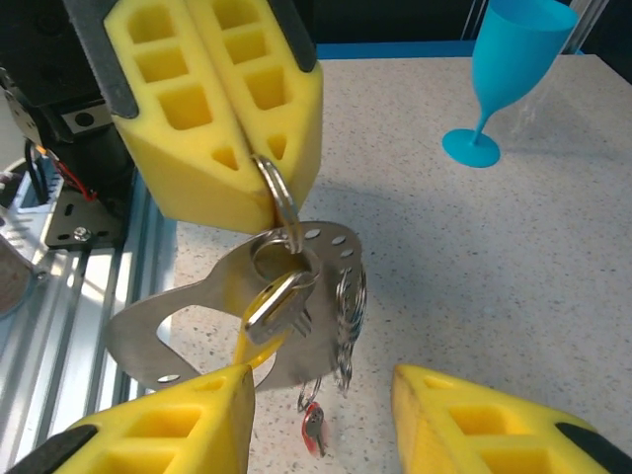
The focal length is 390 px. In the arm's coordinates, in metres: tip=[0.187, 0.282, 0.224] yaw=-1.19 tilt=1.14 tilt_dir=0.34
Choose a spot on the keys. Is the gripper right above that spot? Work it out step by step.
Keys: at (269, 306)
Where the gripper would land: below the picture
Error right in the picture ≈ -0.014 m
Error up in the picture ≈ 0.018 m
Picture right, in the arm's axes = (cos(yaw), sin(yaw)) = (cos(-1.19), sin(-1.19)) = (0.372, -0.928)
Picture up, in the arm's axes = (-sin(yaw), cos(yaw)) = (0.928, 0.372)
Move = error right × picture right + error up × picture up = -0.014 × (0.372, -0.928) + 0.018 × (0.928, 0.372) = (0.011, 0.020) m
Target = tip + move = (0.187, 0.282) + (0.011, 0.020) = (0.198, 0.302) m
Length of the move = √(0.011² + 0.020²) = 0.023 m
Lined up (within 0.02 m)? 0.023 ≥ 0.02, so no
